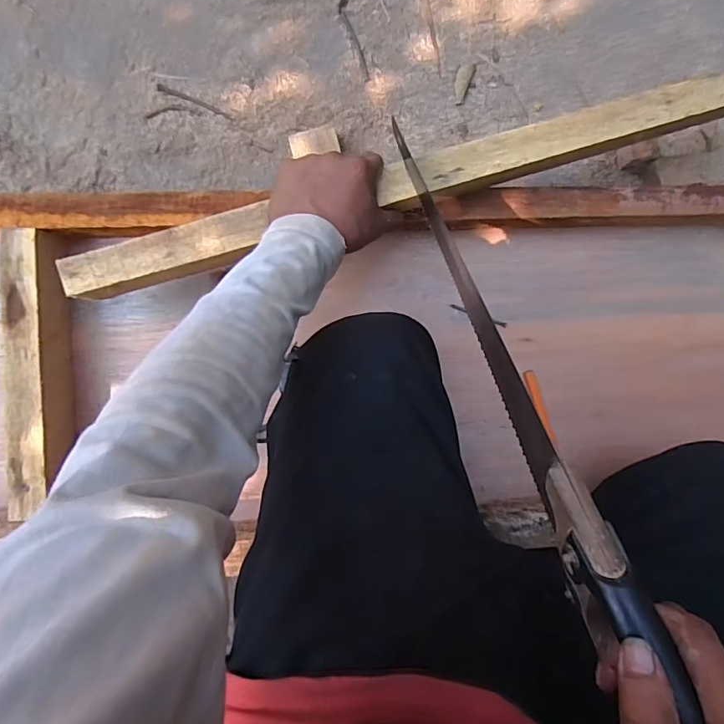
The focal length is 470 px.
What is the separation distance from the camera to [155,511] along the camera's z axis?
0.21 meters

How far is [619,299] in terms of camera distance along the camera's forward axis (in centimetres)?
58.0

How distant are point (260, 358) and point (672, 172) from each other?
60.1 cm

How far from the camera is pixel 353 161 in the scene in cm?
40.9

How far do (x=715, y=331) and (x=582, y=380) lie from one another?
19.4 cm

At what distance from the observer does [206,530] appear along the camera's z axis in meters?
0.21

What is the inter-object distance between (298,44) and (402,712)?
70.5 cm

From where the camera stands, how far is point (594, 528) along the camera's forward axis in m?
0.29

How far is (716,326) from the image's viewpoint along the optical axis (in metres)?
0.59

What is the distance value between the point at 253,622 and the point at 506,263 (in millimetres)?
447

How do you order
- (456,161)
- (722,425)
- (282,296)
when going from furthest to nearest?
(722,425), (456,161), (282,296)

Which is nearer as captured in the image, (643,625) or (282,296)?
(643,625)

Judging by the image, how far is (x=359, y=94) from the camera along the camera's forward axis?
597 millimetres

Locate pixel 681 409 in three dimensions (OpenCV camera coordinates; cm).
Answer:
(41.2, 5.9, 59.1)

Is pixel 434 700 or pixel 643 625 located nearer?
pixel 643 625

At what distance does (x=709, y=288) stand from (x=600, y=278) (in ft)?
0.48

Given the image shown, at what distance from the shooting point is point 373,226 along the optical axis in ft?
1.42

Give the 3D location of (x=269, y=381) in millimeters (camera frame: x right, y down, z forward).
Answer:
(-59, 12, 316)

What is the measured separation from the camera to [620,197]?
1.658ft

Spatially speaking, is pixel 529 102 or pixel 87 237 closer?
pixel 87 237

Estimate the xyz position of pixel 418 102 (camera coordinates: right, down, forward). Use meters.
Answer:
(0.076, -0.346, 0.602)

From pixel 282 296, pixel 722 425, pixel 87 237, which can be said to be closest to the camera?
pixel 282 296

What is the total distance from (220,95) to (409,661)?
0.64m
